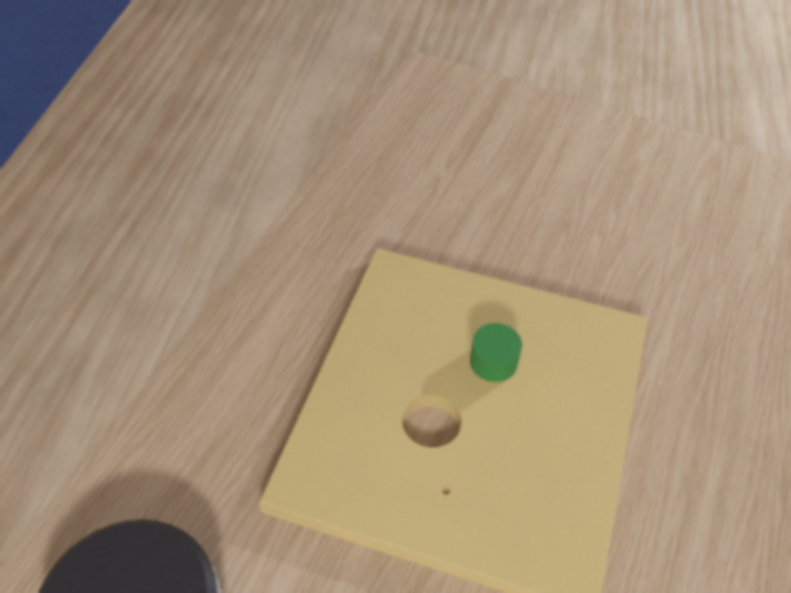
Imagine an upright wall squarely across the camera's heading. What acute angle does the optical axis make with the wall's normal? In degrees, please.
51
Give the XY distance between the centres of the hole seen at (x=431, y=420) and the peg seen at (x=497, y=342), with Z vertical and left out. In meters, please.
0.06
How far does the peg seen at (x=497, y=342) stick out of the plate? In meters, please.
0.02
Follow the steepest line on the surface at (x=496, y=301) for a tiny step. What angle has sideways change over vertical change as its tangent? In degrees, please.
90
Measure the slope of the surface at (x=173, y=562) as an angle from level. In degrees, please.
0
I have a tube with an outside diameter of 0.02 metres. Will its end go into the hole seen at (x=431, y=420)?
yes
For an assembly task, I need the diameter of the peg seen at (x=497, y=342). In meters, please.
0.03
